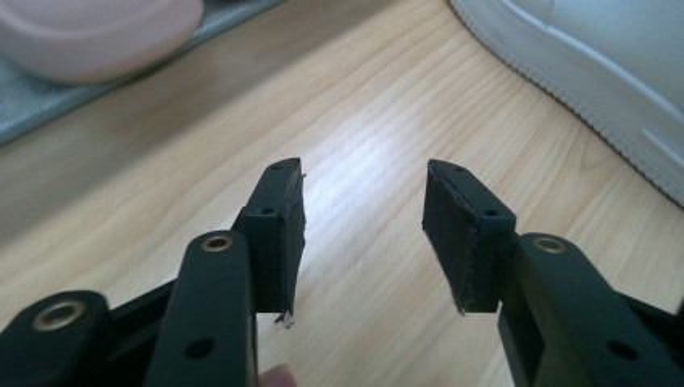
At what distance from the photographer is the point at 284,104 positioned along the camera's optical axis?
0.186 m

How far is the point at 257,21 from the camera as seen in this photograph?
0.211 m

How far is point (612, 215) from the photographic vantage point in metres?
0.180

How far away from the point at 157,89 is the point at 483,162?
0.174 metres

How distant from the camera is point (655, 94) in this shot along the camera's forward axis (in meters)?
0.171

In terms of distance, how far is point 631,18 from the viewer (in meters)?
0.169

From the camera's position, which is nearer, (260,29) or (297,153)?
(297,153)

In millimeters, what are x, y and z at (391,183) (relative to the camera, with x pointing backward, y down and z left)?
(-172, -5, -24)

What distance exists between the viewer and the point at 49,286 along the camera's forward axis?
0.132 m

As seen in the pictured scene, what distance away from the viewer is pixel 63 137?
0.161 meters

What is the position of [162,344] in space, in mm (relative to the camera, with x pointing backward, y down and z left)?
(-52, 22, 27)

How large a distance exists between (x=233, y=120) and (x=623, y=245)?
206 mm

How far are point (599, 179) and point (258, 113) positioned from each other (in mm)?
187

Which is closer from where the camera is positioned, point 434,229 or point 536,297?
point 536,297

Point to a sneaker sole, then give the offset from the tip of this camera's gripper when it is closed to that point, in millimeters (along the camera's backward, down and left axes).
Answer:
(596, 73), offset (-80, -60, -133)

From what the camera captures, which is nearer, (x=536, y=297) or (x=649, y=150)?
(x=536, y=297)

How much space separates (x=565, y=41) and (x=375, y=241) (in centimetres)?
15.5

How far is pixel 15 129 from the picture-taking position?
0.155 meters
